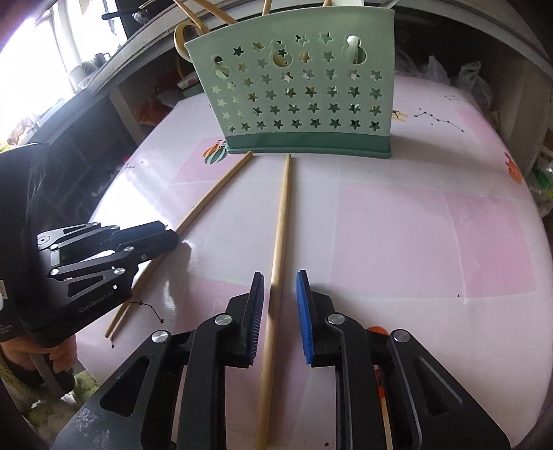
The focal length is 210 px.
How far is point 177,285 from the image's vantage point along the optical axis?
0.144 meters

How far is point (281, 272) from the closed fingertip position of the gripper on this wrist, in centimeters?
1.0

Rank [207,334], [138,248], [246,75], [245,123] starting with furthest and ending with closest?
[245,123]
[246,75]
[138,248]
[207,334]

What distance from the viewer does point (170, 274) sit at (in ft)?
0.495

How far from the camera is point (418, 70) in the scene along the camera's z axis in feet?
1.059

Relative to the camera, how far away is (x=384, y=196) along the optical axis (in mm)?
155

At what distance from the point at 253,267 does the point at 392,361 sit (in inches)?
4.15

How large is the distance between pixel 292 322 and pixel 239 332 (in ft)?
0.162

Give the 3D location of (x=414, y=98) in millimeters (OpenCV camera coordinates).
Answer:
(213, -209, 248)

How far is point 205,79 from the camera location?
15.9 centimetres

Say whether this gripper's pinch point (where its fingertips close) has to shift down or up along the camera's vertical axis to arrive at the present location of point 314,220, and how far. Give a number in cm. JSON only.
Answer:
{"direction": "up", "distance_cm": 4.2}

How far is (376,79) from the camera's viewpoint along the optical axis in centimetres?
12.4

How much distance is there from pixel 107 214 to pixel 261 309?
0.284 metres

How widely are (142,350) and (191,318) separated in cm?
7.5

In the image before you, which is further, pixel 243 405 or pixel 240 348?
pixel 243 405

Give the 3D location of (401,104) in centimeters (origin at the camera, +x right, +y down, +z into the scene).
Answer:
(17.7, -18.4, 24.1)

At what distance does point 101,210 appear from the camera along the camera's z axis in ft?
0.800

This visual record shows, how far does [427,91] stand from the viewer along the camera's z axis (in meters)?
0.261

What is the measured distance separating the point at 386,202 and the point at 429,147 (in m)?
0.107

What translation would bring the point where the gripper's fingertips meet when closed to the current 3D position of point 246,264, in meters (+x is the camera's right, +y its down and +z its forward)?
(-0.026, -0.011, 0.015)

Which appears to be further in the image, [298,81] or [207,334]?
[298,81]

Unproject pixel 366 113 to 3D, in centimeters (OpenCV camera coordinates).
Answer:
(7.2, -9.8, 15.4)

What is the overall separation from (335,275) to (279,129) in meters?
0.147

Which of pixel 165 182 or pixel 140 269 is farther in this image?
pixel 165 182

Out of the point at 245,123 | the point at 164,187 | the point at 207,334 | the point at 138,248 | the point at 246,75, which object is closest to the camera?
the point at 207,334

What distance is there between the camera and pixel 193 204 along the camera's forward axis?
194mm

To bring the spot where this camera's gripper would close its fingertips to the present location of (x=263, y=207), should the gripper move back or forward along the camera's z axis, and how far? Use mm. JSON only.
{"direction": "forward", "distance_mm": 43}
